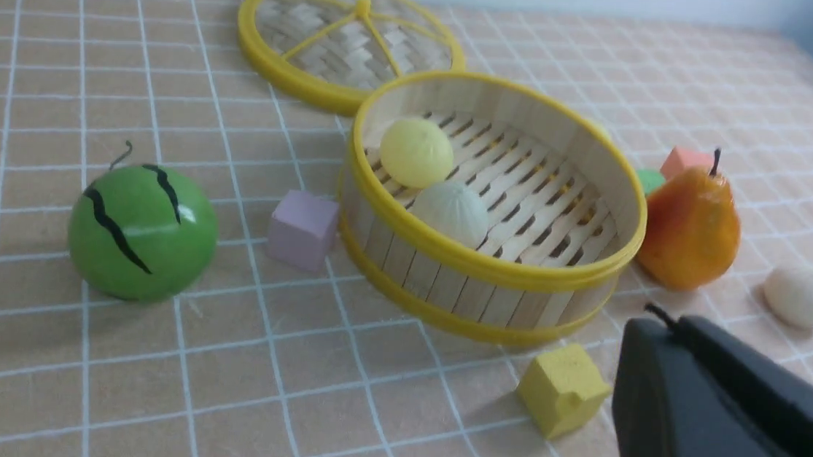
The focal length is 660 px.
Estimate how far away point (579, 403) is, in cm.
36.3
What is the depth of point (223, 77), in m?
0.536
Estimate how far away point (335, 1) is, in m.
0.598
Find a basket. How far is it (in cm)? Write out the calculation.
Location: (518, 291)
Edge pixels: (348, 153), (625, 266)
Size in the image = sqrt((625 - 348)^2 + (266 - 153)^2) = 299 px
Actual size: about 18.8 cm
Depth = focal length * actual size / size in the image = 660 * 18.8 / 299 = 41.5 cm
